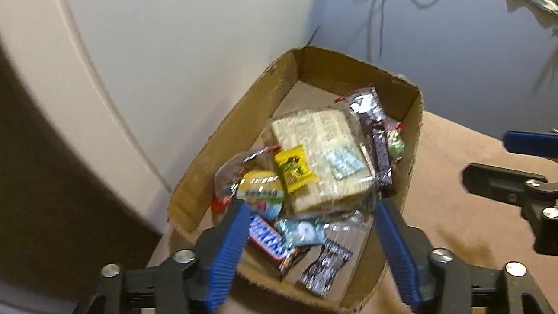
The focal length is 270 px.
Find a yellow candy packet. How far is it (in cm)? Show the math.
Location: (294, 170)
Opposite edges: (282, 173), (307, 162)
Span in pixels = sqrt((307 - 282)**2 + (173 - 162)**2) = 27 px
Physical span ~ 2.5 cm
Depth = focal length * physical span / span in pixels = 270 * 2.5 / 27 = 25.0 cm
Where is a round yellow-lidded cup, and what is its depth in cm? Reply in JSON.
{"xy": [260, 189], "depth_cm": 22.2}
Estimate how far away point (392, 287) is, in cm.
21.4
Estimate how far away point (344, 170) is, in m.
0.24
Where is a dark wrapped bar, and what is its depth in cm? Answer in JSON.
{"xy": [325, 267], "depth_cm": 20.9}
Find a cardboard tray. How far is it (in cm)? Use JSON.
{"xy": [227, 132], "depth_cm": 24.3}
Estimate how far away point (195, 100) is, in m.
0.25
